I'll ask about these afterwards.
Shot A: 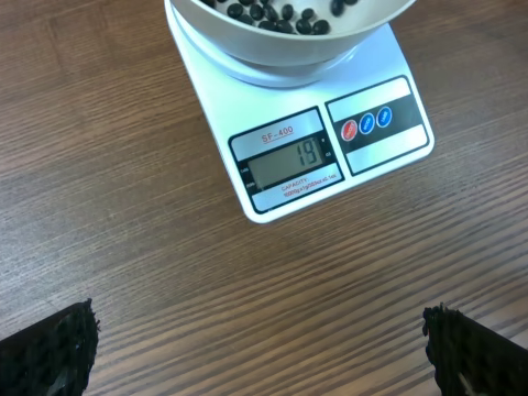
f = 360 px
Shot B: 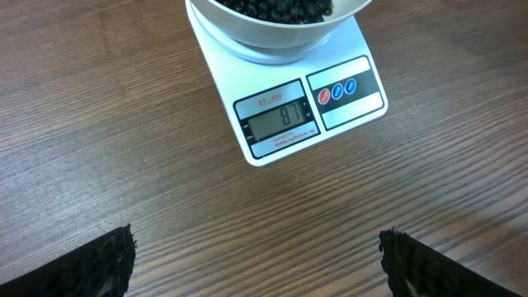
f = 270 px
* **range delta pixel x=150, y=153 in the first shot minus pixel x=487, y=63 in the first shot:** -42 mm.
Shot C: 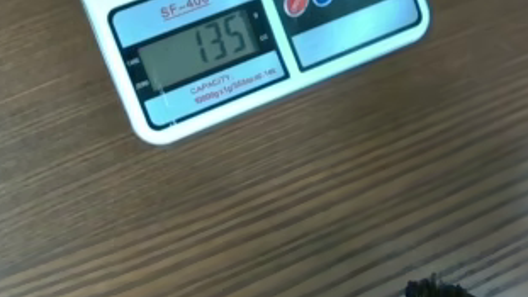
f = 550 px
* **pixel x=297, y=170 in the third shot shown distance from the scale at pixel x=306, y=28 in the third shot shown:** 67 mm.
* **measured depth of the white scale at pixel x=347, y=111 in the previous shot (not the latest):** 255 mm.
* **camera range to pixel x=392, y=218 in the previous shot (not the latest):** 267 mm.
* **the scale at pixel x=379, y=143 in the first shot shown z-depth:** 254 mm.
